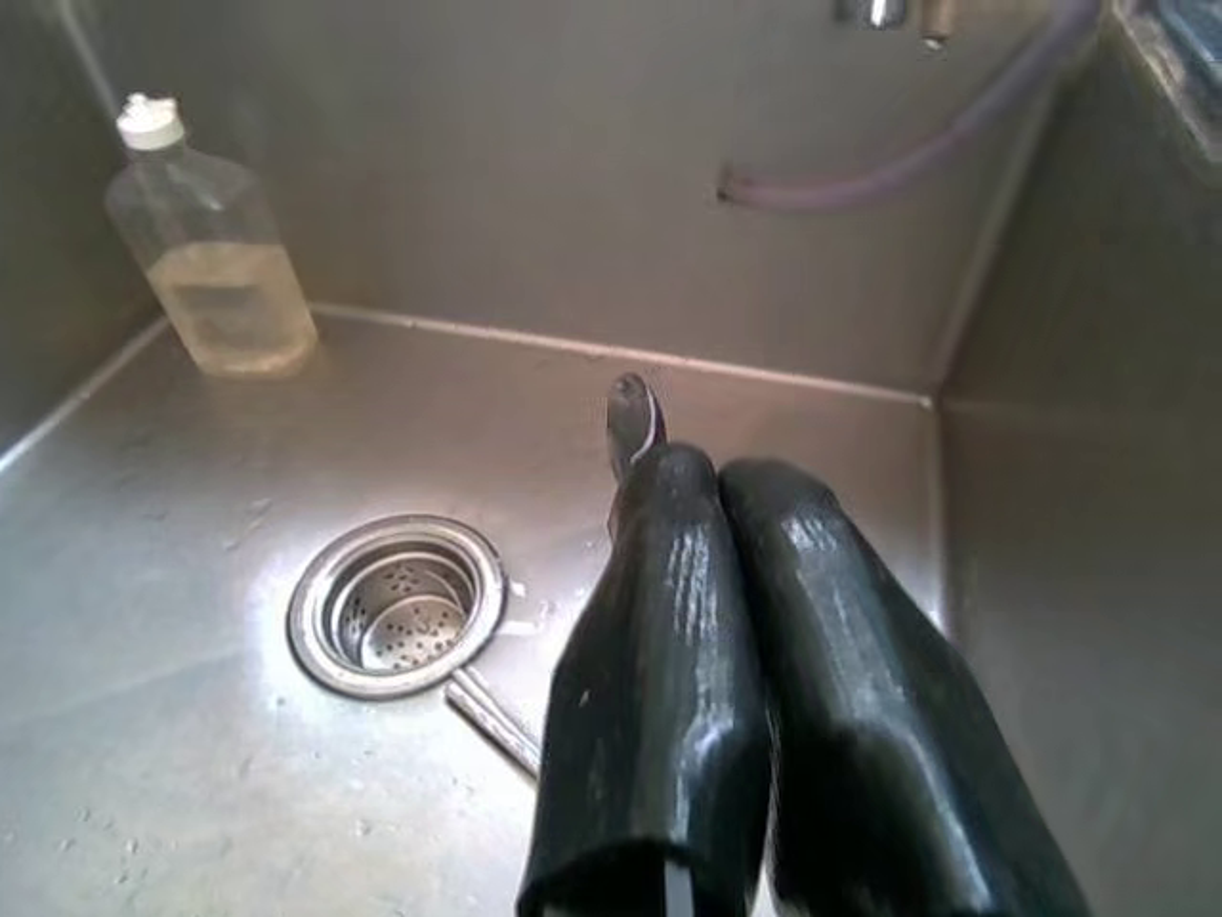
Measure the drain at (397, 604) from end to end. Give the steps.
Real size ≈ 10.3 cm
Edge pixels: (292, 647), (500, 564)
Size in pixels = √((500 - 292)² + (647 - 564)²) = 224 px
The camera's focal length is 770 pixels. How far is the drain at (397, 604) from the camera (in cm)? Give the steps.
Depth = focal length × real size / size in pixels = 770 × 10.3 / 224 = 35.4 cm
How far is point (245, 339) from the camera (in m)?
0.451
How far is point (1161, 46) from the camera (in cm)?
27.0
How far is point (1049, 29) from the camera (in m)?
0.311
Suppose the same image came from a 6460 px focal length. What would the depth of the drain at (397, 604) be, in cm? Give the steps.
Depth = focal length × real size / size in pixels = 6460 × 10.3 / 224 = 297.0 cm
